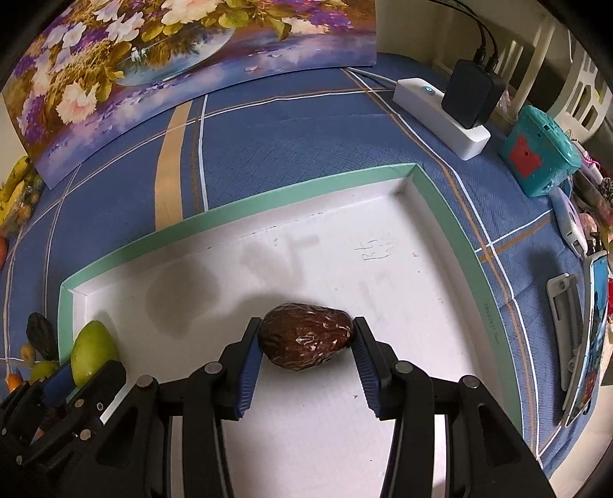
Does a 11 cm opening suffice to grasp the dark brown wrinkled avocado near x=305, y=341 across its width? yes
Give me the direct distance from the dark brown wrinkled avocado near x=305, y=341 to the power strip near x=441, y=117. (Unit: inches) The 3D distance between the dark brown wrinkled avocado near x=305, y=341 and the power strip near x=441, y=117 comes to 9.5 in.
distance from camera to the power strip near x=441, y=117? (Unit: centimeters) In this image, the depth of the power strip near x=441, y=117 is roughly 17.5 cm.
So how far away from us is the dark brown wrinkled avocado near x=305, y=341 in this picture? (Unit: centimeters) The range from the camera to the dark brown wrinkled avocado near x=305, y=341 is 9.7 cm.
